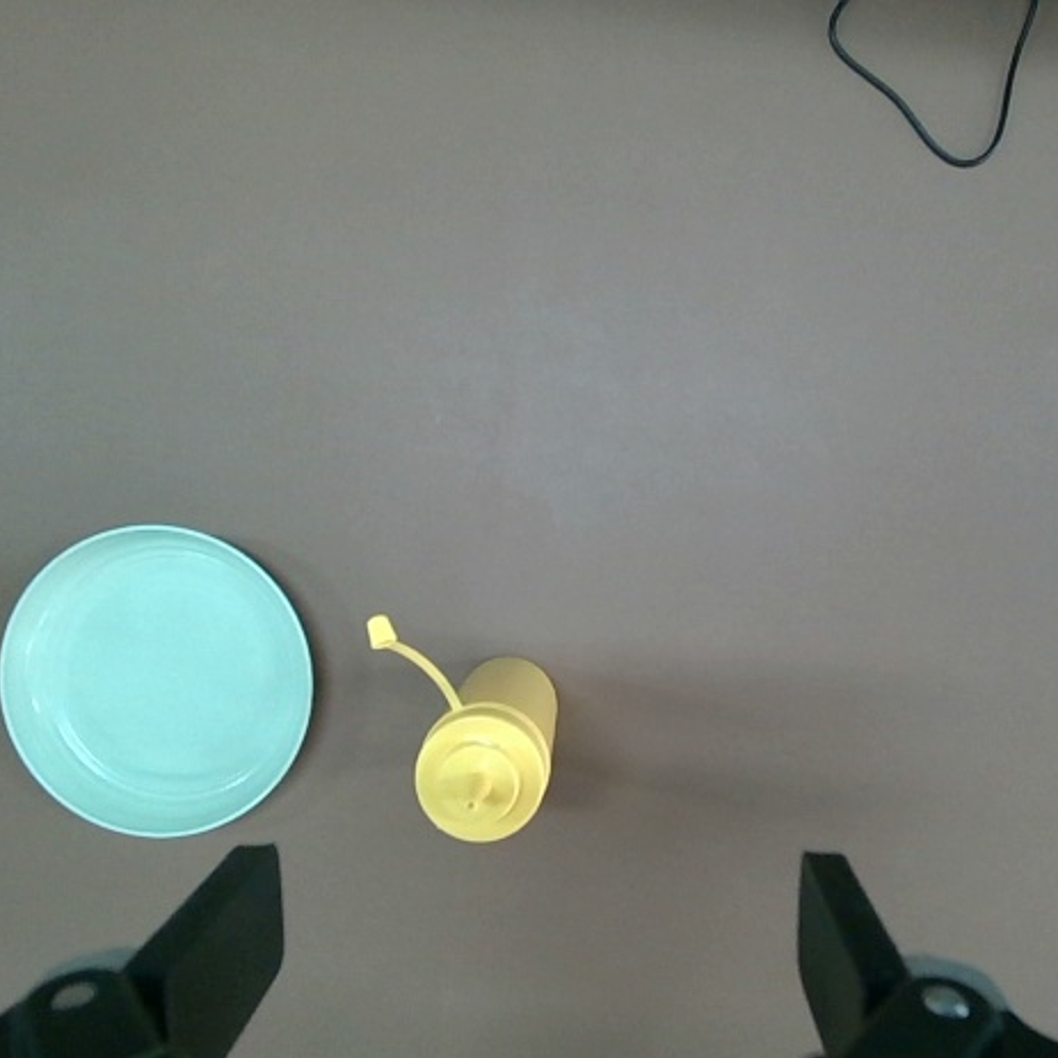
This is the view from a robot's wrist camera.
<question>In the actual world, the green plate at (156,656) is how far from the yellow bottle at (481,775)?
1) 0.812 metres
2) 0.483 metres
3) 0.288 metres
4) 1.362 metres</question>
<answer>3</answer>
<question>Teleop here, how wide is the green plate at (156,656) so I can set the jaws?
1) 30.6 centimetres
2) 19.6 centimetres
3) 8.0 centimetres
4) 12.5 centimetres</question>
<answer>2</answer>
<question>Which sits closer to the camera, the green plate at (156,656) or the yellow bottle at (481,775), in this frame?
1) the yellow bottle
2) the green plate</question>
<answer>1</answer>
